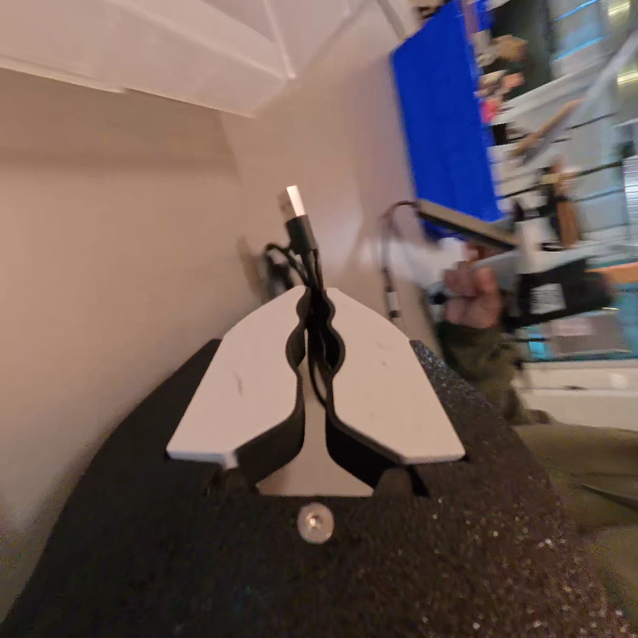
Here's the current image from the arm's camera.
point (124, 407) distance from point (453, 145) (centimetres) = 48
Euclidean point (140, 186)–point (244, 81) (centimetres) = 5
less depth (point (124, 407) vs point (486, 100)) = point (124, 407)
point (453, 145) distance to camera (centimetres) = 41
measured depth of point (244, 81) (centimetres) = 11
